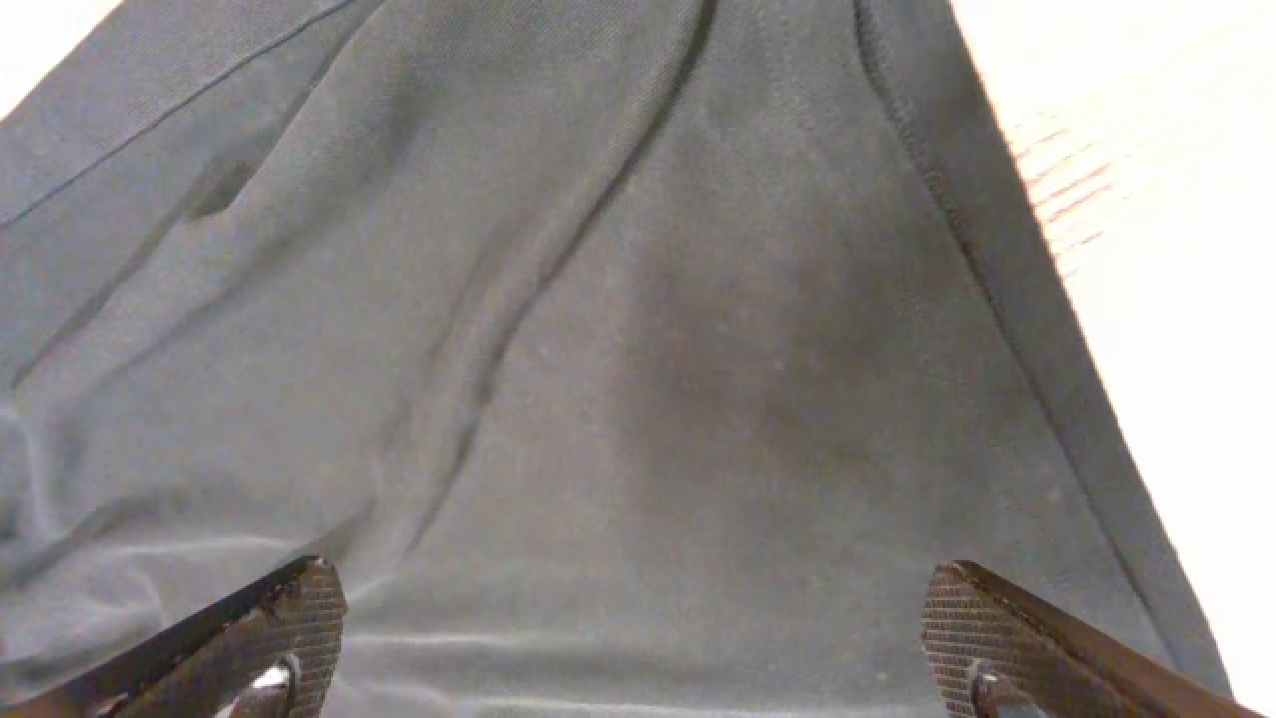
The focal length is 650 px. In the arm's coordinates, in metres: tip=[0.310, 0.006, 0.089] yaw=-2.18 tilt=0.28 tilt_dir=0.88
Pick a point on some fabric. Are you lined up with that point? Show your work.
Fabric: pixel (533, 302)
Where the gripper would land: (730, 348)
Error right in the image ≈ -0.060 m
Error up in the image ≈ 0.007 m
Image right, in the arm's axes = (cos(yaw), sin(yaw)) = (cos(-2.18), sin(-2.18)) = (-0.572, -0.820)
Image up, in the arm's axes = (-sin(yaw), cos(yaw)) = (0.820, -0.572)
Move = error right × image right + error up × image up = -0.060 × (-0.572, -0.820) + 0.007 × (0.820, -0.572) = (0.040, 0.045) m
Goal = tip + move = (0.310, 0.006) + (0.040, 0.045) = (0.350, 0.051) m
Distance to move = √(0.040² + 0.045²) = 0.060 m
Lined up (within 0.02 m)? 0.060 ≥ 0.02, so no
